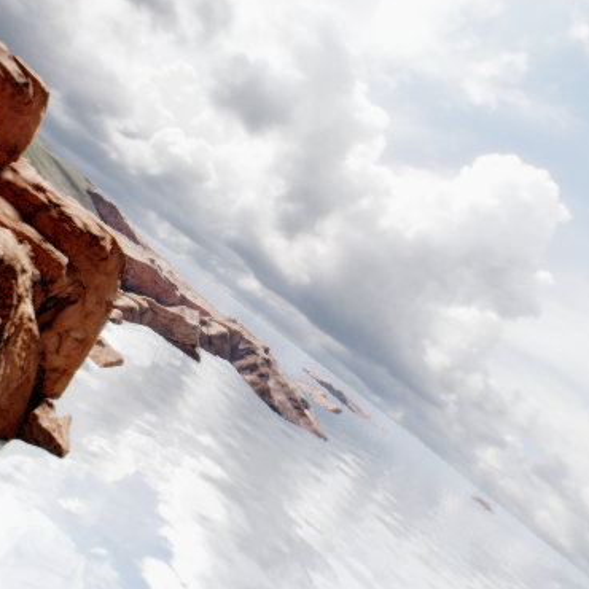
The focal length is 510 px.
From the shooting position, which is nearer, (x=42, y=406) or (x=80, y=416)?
(x=42, y=406)

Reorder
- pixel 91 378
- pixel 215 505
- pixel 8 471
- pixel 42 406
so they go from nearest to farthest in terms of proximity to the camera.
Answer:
pixel 8 471 → pixel 42 406 → pixel 215 505 → pixel 91 378

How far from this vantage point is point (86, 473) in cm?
5010

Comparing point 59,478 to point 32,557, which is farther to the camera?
point 59,478

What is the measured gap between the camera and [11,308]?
3821cm

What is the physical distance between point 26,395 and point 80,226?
61.9 feet

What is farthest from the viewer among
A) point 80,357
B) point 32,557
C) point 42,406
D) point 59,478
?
point 80,357

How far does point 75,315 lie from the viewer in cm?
5601

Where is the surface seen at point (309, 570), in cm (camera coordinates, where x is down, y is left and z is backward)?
(3504, -140, -6847)

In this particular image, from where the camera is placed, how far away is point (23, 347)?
4569cm

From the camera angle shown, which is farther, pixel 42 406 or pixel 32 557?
pixel 42 406

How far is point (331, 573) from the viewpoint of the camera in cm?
7282

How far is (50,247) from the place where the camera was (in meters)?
50.6

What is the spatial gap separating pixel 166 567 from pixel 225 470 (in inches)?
1241

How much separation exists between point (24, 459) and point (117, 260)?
81.3ft

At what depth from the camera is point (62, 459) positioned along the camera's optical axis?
49166 mm

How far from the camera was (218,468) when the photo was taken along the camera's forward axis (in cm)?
7679

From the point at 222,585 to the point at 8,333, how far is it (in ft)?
103

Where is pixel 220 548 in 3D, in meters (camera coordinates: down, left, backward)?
(27.23, 8.40, -56.66)

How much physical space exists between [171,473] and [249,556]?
43.2 ft

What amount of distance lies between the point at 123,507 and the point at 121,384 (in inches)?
1232

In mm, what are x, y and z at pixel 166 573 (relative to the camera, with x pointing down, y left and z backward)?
(24476, 11615, -45880)

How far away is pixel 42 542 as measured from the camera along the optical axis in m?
37.9
